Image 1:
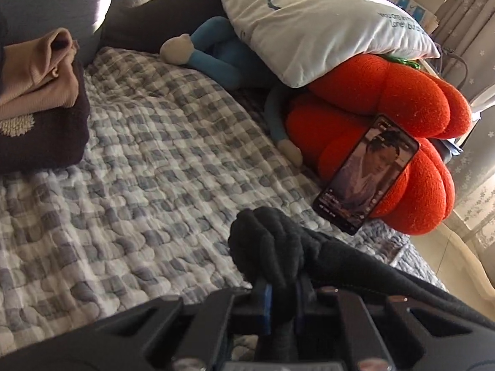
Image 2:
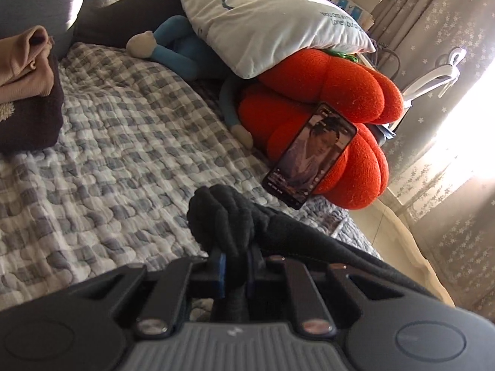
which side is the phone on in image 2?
right
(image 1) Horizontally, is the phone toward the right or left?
right
